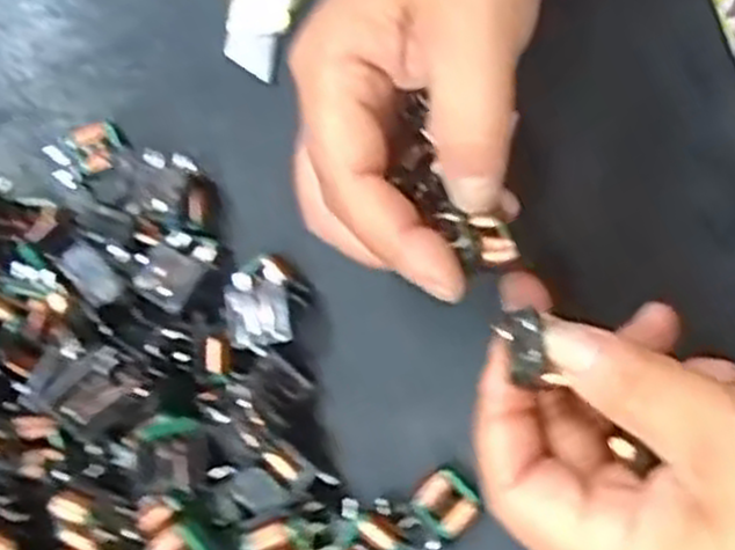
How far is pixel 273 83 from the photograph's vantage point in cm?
33.6

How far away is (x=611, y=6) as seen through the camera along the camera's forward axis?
1.239ft

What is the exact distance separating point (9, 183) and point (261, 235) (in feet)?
0.297

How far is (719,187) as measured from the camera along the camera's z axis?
1.035 feet

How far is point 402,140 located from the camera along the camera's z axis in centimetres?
27.7

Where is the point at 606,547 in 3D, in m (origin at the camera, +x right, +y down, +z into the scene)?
(0.058, 0.064, 0.226)

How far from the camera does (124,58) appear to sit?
34.3cm

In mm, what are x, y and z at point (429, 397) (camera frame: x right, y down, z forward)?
(21, 39, 309)

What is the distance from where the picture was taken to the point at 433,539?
292mm

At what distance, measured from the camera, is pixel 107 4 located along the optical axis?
0.350m

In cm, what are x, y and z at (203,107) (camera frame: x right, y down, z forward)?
(-5.9, -6.3, 33.7)

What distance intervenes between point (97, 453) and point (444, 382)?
0.349ft

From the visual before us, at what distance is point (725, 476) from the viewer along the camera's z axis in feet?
0.705

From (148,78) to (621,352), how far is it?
0.202 metres

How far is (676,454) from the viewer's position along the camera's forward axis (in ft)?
0.731

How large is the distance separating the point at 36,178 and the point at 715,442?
0.806ft

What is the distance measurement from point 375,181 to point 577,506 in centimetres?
9.7
